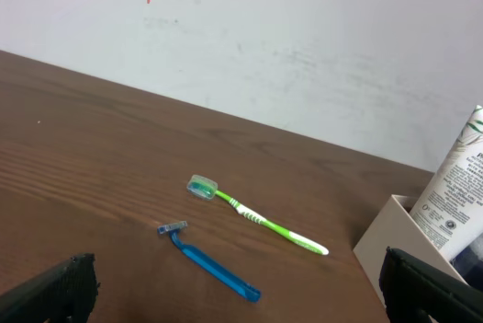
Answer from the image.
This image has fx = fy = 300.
<question>In the picture, if the white tube at column 474, row 189 slid a little to the right, would the sideways gap between the white tube at column 474, row 189 and the green toothbrush at column 203, row 187 widen?</question>
<answer>Yes</answer>
<question>Should I tell a person facing the camera to turn to their left from the green toothbrush at column 203, row 187 to find the white tube at column 474, row 189?</question>
<answer>Yes</answer>
<question>By the rule that equal-sized things look smaller with distance, which of two equal-sized objects at these positions would seem smallest, the green toothbrush at column 203, row 187 or the white tube at column 474, row 189?</question>
<answer>The green toothbrush</answer>
